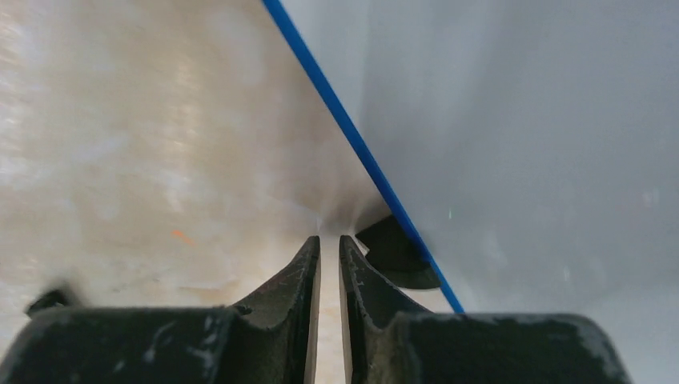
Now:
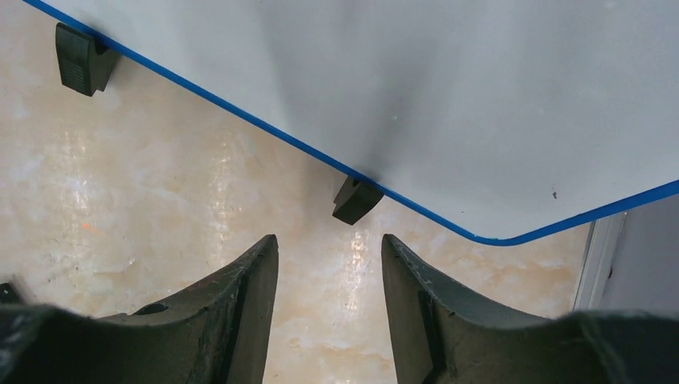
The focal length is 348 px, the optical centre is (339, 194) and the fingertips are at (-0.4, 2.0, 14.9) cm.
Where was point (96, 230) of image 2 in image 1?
[191, 240]
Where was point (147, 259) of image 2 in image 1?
[251, 279]
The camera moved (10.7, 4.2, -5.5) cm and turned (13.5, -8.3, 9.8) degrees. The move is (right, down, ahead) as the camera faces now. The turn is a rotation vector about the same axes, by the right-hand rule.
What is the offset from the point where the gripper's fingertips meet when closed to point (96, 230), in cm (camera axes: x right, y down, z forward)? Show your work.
Same point in image 1: (191, 240)
Lens distortion: small
With the camera's turn undone = (191, 240) rotated by (-13.5, 8.3, -9.8) degrees = (257, 344)
Disparity in x = 257 − 96 = 161 px
Pixels from centre = 257 − 339 = -82 px
Depth = (focal length × move right − pixels from centre × move ahead) ÷ disparity = (348 × 10.7 − (-82) × (-5.5)) ÷ 161 = (3723.6 − 451) ÷ 161 = 3272.6 ÷ 161 = 20.3 cm
Right of the camera ≈ -14.4 cm
Down from the camera ≈ 2.1 cm
Offset = (right, down, depth) − fingertips = (-14.4, 2.1, 20.3) − (-0.4, 2.0, 14.9) = (-14.0, 0.1, 5.4) cm
Is that point where the fingertips would close? no
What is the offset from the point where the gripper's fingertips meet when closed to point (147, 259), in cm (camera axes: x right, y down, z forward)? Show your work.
Same point in image 1: (251, 279)
Lens distortion: small
With the camera's turn undone = (251, 279) rotated by (-13.5, 8.3, -9.8) degrees = (321, 380)
Disparity in x = 321 − 147 = 174 px
Pixels from centre = 321 − 339 = -18 px
Depth = (focal length × move right − pixels from centre × move ahead) ÷ disparity = (348 × 10.7 − (-18) × (-5.5)) ÷ 174 = (3723.6 − 99) ÷ 174 = 3624.6 ÷ 174 = 20.8 cm
Right of the camera = (x − centre x) × depth ÷ focal length = (147 − 339) × 20.8 ÷ 348 = -11.5 cm
Down from the camera = (y − centre y) × depth ÷ focal length = (259 − 194) × 20.8 ÷ 348 = 3.9 cm
Offset = (right, down, depth) − fingertips = (-11.5, 3.9, 20.8) − (-0.4, 2.0, 14.9) = (-11.1, 1.9, 5.9) cm
Is that point where the fingertips would close? no
